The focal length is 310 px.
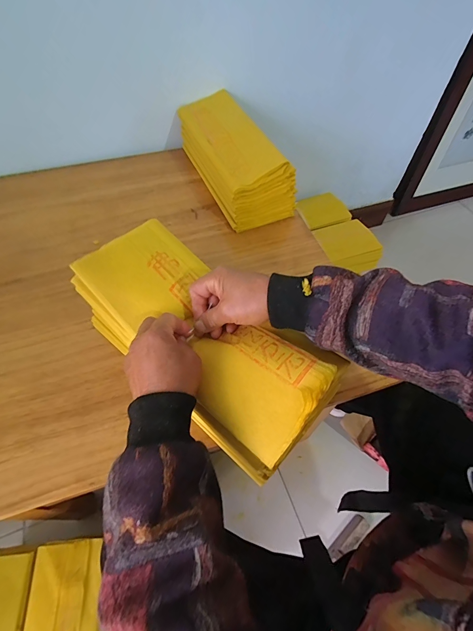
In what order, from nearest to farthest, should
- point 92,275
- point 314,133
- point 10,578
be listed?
point 92,275 → point 10,578 → point 314,133

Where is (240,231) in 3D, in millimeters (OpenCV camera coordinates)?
(7, -155, 584)

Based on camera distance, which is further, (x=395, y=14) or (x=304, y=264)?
(x=395, y=14)

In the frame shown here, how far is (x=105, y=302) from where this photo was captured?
0.366 m

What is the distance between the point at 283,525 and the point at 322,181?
1059mm

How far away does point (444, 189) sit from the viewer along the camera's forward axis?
125.9cm

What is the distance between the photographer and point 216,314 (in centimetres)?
33.7

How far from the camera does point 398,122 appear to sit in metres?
0.935

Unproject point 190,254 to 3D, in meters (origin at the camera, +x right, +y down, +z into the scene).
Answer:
(-0.061, -0.081, 0.419)

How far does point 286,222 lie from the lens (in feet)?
1.980

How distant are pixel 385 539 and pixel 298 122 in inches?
43.51

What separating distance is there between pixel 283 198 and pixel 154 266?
0.304 meters

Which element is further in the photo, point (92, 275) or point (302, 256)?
point (302, 256)

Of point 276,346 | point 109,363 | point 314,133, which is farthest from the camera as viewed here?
point 314,133

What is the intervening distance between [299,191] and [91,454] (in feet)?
3.531

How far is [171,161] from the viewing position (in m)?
0.704

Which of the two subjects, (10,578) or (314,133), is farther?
(314,133)

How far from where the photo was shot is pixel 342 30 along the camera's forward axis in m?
0.827

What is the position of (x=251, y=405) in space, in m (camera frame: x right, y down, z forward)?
(0.014, 0.085, 0.297)

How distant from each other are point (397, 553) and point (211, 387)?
234mm

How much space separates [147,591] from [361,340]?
0.250 meters

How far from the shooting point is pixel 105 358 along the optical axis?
0.451m

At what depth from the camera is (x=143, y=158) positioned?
2.313 ft
